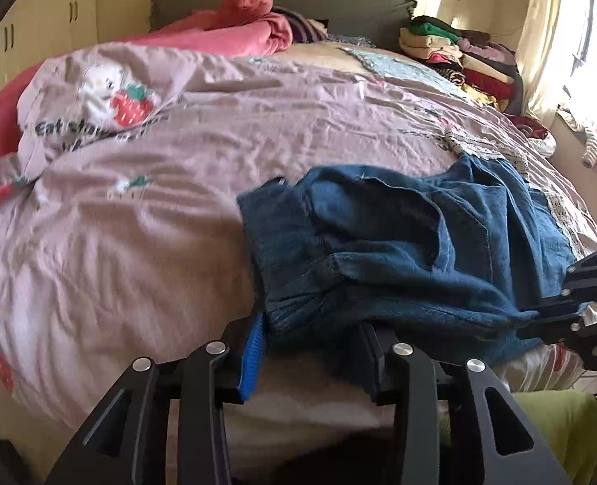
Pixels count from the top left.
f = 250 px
<question>Find the distance between the spot at (121, 94) and the wrinkled lilac duvet at (187, 153).</question>
<answer>202 mm</answer>
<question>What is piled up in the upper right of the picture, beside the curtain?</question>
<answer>A stack of folded clothes or textiles</answer>
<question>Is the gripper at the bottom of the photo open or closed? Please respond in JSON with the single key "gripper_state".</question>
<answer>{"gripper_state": "open"}</answer>
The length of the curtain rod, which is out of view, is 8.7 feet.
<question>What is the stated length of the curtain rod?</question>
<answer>The stated length of the curtain rod is 8.7 feet.</answer>
<question>What is the true 3D distance from the spot at (319, 345) to the spot at (410, 302)?</question>
<answer>45 mm</answer>
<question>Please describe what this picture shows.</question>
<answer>A pair of blue denim trousers or a similar garment lies on a bed with a rumpled, printed pinkish cover, with black gripper parts in the foreground and a stack of folded textiles in the background.</answer>
